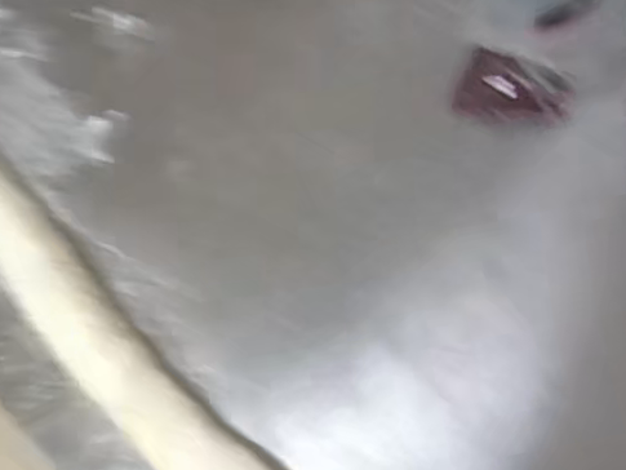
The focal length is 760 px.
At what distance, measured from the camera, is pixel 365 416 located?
2.056 ft

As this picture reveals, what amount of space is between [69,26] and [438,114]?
1.231 feet

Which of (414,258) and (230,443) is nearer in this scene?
(230,443)

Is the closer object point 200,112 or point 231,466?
point 231,466

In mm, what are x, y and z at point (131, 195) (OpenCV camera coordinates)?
(-164, -36, 702)

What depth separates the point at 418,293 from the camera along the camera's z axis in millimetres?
674

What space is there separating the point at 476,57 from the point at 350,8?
0.480 feet

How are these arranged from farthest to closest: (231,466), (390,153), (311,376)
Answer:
(390,153)
(311,376)
(231,466)

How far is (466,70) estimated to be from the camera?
2.325 ft

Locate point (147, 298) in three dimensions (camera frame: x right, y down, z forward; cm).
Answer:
(-13.9, 5.4, 65.4)

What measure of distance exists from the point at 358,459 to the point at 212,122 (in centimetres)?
34.6

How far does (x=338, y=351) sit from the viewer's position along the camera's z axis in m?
0.65

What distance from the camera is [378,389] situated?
2.083ft

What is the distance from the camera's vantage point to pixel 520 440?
608 millimetres

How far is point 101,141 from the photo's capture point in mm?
709

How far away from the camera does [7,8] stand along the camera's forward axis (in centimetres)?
76.6

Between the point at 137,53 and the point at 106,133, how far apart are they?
105 mm

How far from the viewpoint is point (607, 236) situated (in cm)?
75.3

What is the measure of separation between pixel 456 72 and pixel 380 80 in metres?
0.08

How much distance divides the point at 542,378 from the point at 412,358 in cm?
11.1

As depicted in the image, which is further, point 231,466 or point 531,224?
point 531,224

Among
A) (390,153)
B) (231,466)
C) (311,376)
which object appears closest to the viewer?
(231,466)

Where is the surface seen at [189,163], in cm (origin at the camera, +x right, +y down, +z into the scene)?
(-11.5, -6.7, 71.7)
